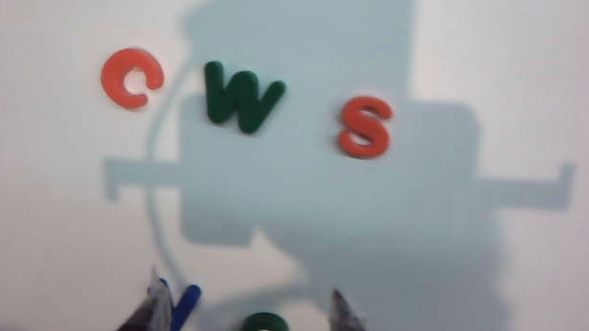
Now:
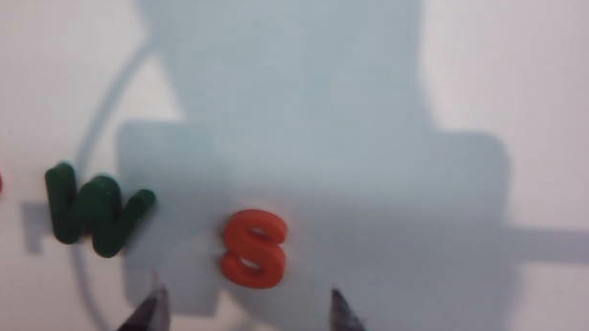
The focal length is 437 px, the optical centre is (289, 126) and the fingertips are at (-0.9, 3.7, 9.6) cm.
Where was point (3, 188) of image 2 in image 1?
[164, 82]
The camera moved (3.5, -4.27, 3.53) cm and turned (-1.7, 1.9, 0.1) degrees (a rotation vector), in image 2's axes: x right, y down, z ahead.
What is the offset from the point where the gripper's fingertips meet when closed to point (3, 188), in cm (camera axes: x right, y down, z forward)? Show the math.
In image 1: (164, 82)
Lens distortion: small
Without the rotation = (164, 82) rotated by (1.7, -1.9, -0.1) degrees = (148, 69)
Shift in x = 148 - 3 = 145 px
Pixels from centre = 148 - 289 = -141 px
Depth = (focal length * move right - pixels from centre * move ahead) / shift = (437 * 3.5 - (-141) * 3.53) / 145 = (1529.5 - (-497.73)) / 145 = 2027.23 / 145 = 14.0 cm
Right of the camera = (x - centre x) * depth / focal length = (3 - 289) * 14.0 / 437 = -9.2 cm
Down from the camera = (y - centre y) * depth / focal length = (188 - 126) * 14.0 / 437 = 2.0 cm
Offset = (right, down, depth) - fingertips = (-9.2, 2.0, 14.0) - (-0.9, 3.7, 9.6) = (-8.3, -1.7, 4.4) cm
Between the fingers? no
